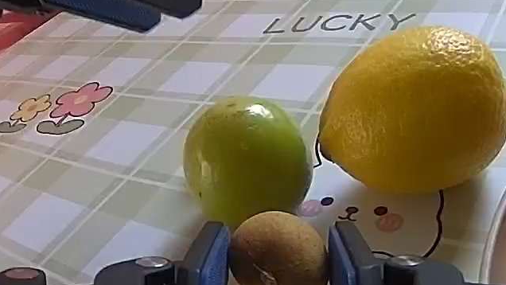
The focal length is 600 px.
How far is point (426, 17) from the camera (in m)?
0.320
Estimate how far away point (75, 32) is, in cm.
47.4
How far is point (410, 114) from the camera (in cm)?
17.8
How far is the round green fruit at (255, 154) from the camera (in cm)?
20.5
